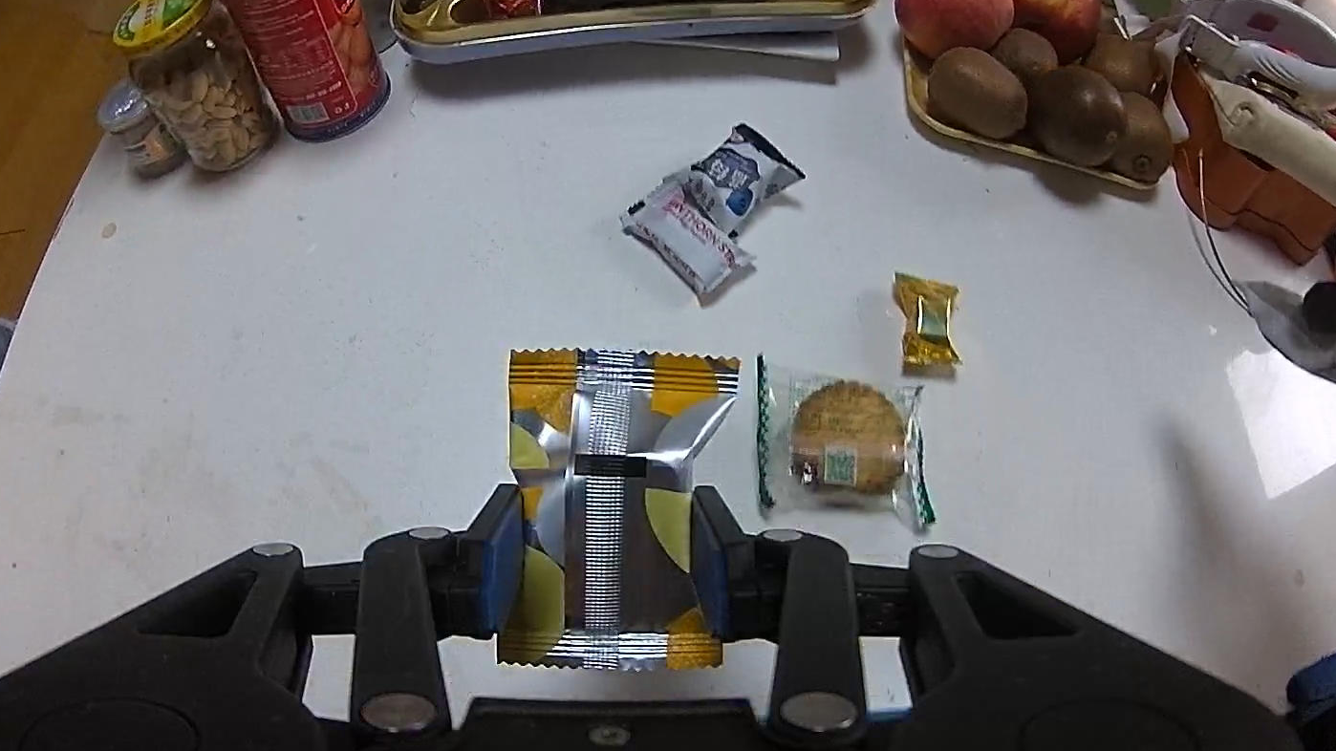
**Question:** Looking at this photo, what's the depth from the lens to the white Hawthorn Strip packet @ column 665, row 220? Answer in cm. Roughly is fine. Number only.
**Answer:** 35

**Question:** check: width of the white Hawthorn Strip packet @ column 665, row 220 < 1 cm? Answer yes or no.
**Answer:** No

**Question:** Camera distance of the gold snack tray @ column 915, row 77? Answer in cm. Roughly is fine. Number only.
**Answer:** 41

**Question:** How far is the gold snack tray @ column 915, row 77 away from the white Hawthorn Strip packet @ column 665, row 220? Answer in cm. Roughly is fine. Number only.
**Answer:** 21

